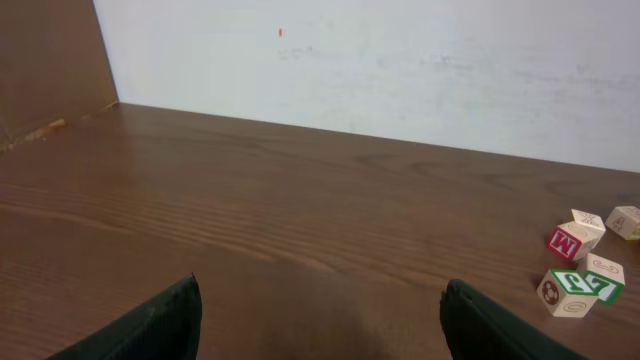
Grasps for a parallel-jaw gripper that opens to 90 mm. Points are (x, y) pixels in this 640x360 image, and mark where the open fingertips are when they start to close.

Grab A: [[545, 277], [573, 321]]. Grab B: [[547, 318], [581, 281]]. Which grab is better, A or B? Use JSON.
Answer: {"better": "A", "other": "blocked"}

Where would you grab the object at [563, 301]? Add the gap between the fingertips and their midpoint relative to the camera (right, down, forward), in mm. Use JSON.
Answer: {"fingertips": [[536, 267], [593, 337]], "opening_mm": 77, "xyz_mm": [224, 110, 301]}

